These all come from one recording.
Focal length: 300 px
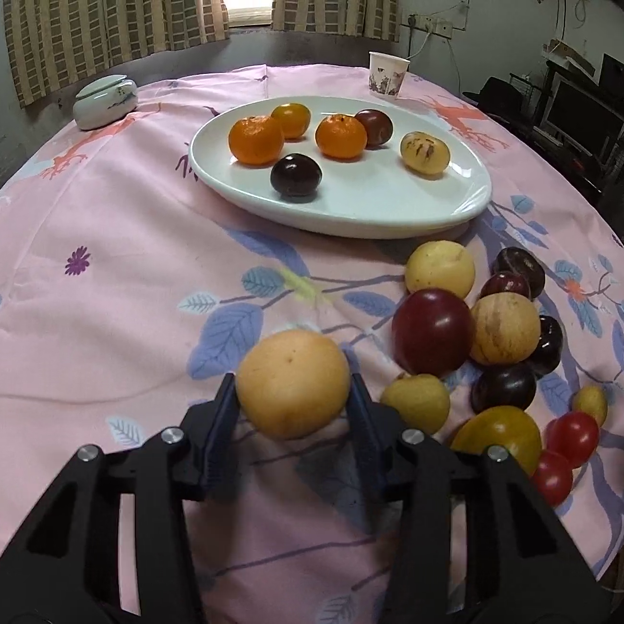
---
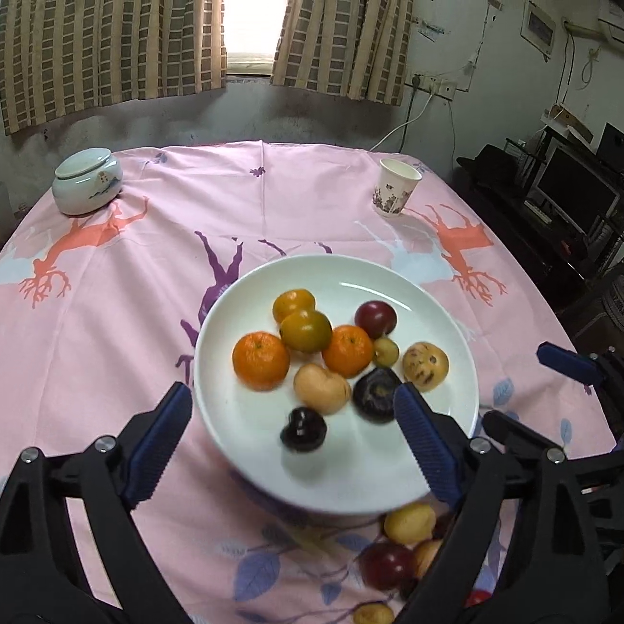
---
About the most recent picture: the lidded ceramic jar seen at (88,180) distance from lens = 359mm
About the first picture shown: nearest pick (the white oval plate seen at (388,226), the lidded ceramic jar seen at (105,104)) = the white oval plate
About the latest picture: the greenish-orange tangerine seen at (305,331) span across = 40mm
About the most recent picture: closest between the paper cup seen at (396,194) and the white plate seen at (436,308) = the white plate
